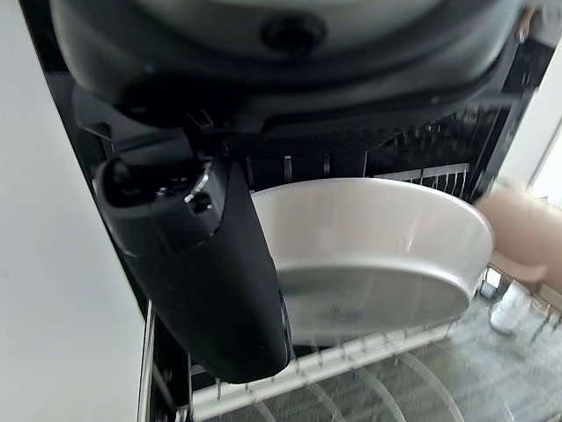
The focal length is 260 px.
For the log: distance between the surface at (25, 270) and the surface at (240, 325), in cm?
~28.1 centimetres
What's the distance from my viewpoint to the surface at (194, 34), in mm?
I'd estimate 46 millimetres.
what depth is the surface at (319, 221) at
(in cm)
That's 11.5 centimetres.
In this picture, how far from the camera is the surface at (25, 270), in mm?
It's 239 millimetres away.
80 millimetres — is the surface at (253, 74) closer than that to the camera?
Yes
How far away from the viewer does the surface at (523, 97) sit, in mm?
It's 322 millimetres away.
